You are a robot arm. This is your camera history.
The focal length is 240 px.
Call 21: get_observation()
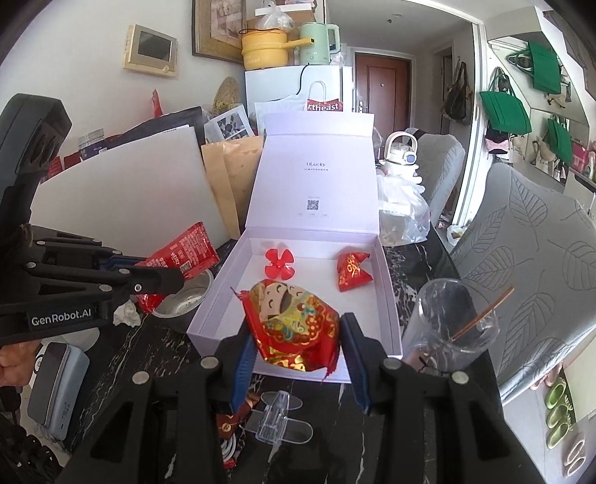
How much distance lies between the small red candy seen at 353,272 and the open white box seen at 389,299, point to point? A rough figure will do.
I get 86 mm.
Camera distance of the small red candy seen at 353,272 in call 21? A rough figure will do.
I'd estimate 342 mm.
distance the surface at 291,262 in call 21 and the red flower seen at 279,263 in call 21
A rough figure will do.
About 21 mm, straight-line.
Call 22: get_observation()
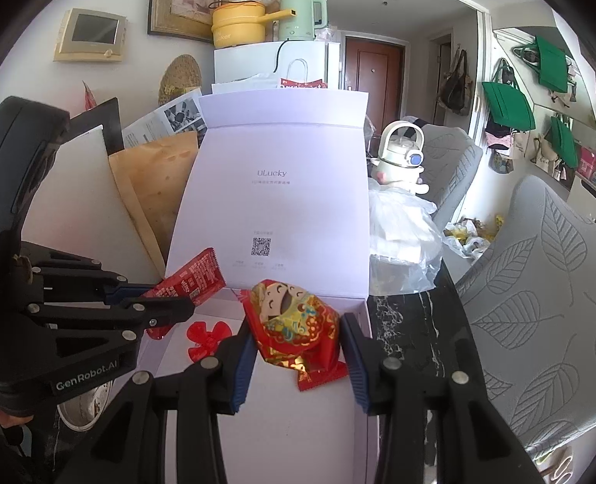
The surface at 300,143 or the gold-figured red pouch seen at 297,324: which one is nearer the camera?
That's the gold-figured red pouch seen at 297,324.
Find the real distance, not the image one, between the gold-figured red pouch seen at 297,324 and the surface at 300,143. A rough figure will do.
244 mm
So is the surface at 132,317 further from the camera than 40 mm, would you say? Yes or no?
yes
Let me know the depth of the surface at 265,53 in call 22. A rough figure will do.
That's 700 mm.
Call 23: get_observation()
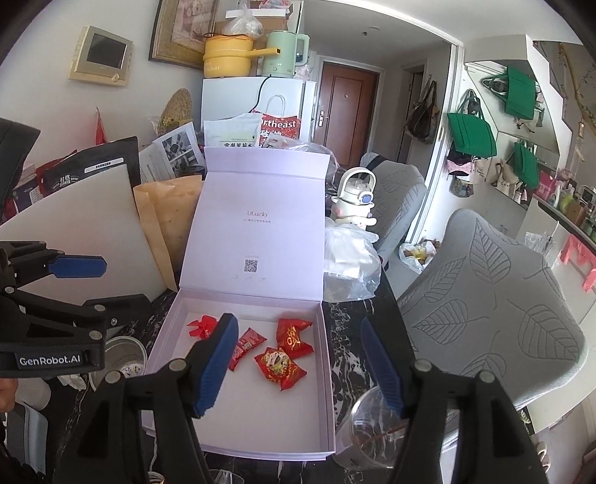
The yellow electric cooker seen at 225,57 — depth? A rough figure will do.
It's roughly 750 mm from the lens.
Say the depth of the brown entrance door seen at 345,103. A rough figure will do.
Depth: 3387 mm.
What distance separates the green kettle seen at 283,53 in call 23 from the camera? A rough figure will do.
The green kettle seen at 283,53 in call 23 sits about 786 mm away.
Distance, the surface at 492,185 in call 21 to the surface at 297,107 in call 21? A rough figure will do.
Around 644 mm.
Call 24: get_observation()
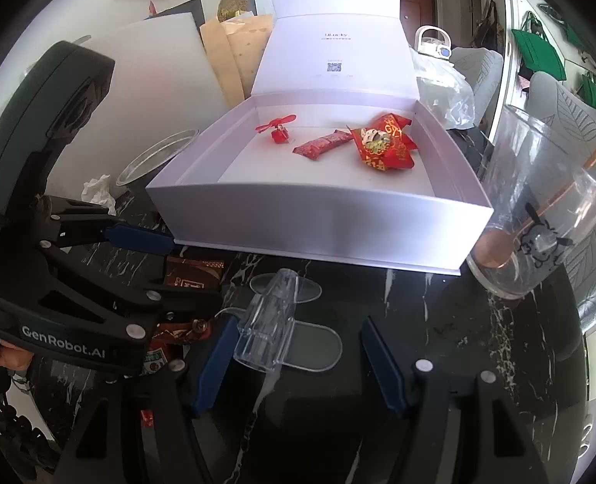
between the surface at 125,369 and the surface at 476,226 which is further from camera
It's the surface at 476,226.
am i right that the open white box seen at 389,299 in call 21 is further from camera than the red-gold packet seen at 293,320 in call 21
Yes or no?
yes
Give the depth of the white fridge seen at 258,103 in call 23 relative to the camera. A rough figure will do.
892 mm, roughly.
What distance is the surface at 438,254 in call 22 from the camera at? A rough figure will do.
Around 254 mm.
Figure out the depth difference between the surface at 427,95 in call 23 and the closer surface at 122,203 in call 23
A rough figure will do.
The surface at 427,95 in call 23 is 1396 mm farther back.
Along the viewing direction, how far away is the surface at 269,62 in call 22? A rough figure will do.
Maybe 722 mm.
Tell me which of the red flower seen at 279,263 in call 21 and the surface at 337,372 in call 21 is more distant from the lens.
The red flower seen at 279,263 in call 21 sits farther back.
